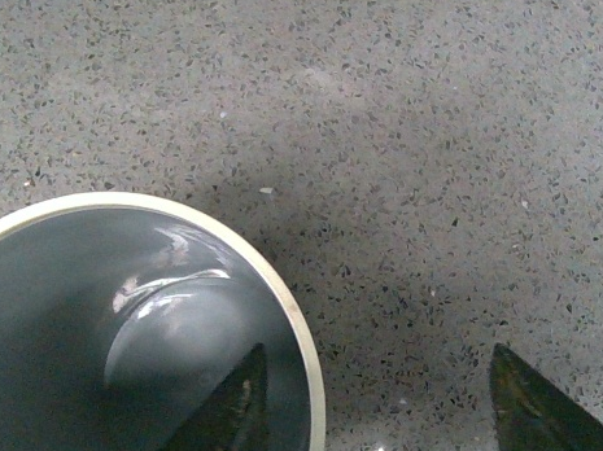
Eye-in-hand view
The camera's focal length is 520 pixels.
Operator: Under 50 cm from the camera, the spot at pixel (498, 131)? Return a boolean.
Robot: true
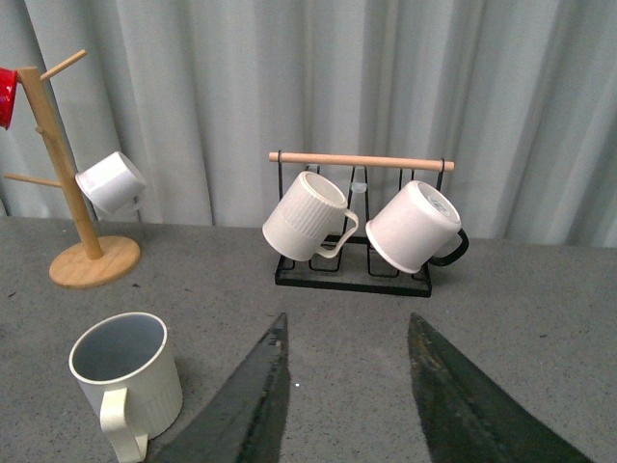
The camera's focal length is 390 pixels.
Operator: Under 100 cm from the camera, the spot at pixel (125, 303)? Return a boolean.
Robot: true
